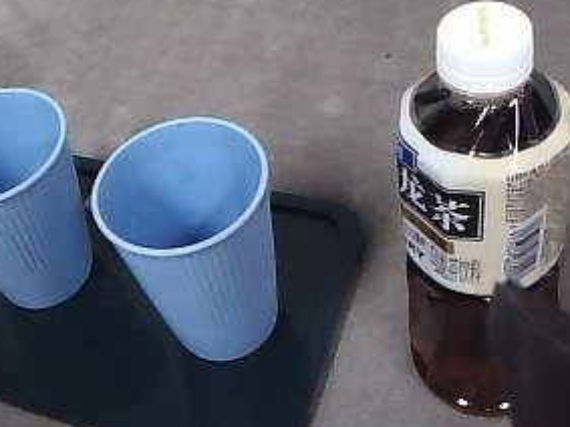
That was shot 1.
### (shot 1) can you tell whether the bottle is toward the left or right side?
right

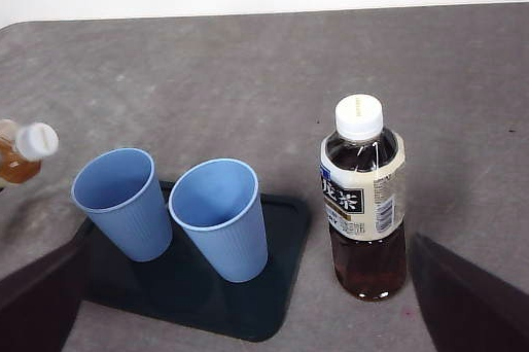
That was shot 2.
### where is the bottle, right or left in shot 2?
right

